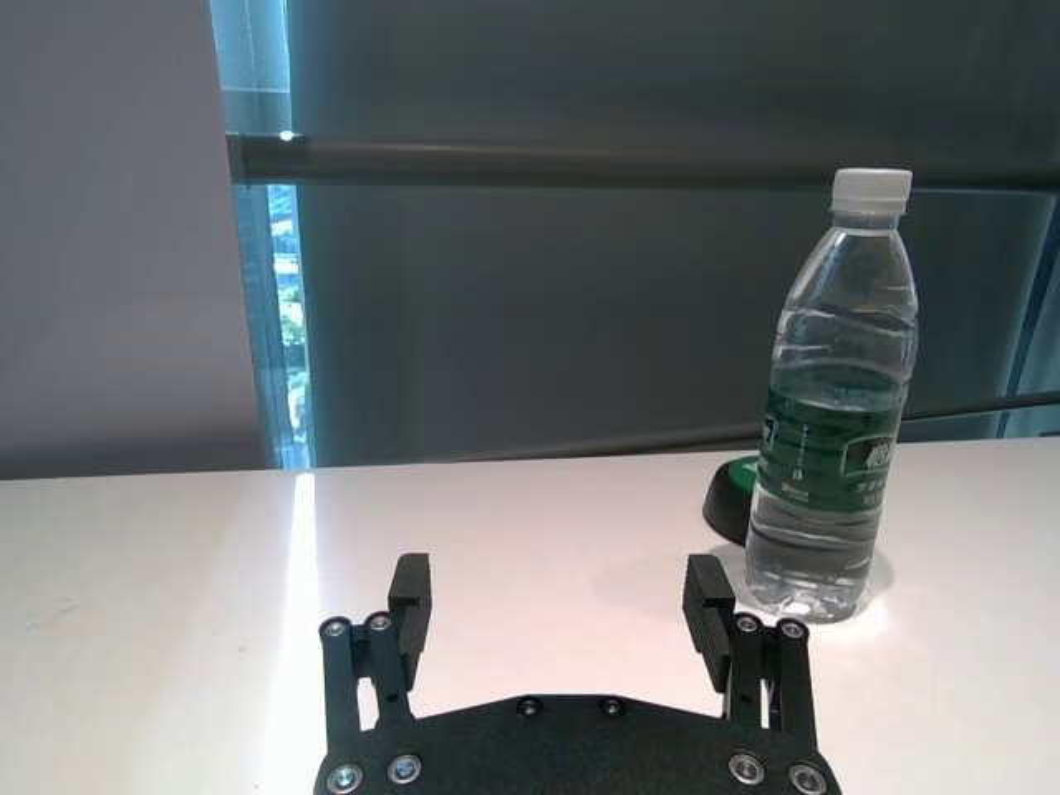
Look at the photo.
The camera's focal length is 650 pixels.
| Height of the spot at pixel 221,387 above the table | 5.3 cm. |
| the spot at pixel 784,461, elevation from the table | 8.9 cm. |
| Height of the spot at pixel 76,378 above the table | 6.6 cm. |
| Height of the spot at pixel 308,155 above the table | 23.3 cm. |
